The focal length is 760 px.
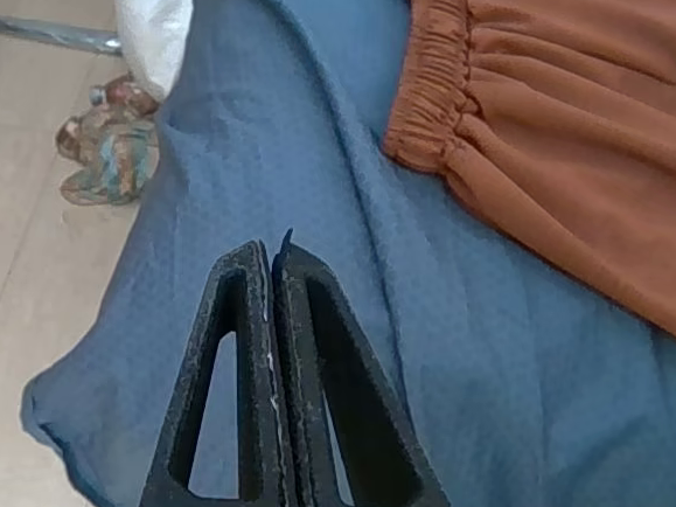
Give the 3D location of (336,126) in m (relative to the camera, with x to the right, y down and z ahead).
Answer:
(-0.003, -0.075, 0.463)

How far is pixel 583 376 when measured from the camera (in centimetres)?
42.5

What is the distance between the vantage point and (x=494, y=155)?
464 millimetres

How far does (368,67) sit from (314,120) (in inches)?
2.75

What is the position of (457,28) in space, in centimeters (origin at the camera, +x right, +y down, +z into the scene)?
(7.2, -14.3, 51.3)

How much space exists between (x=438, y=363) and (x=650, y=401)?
113 millimetres

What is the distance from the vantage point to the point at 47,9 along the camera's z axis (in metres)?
1.67

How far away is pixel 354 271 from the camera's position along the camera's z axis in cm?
41.3

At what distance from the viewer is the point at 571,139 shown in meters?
0.48

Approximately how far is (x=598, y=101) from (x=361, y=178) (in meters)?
0.16

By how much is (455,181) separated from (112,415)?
24.1cm

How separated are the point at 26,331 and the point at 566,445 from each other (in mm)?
933

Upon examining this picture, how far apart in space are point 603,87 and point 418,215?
0.15 metres

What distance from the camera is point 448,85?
48.3 centimetres

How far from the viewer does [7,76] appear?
1.51 m

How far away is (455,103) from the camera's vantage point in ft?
1.56

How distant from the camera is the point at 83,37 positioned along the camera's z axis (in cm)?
159.6

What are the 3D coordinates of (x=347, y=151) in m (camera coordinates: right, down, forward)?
(0.003, -0.059, 0.449)
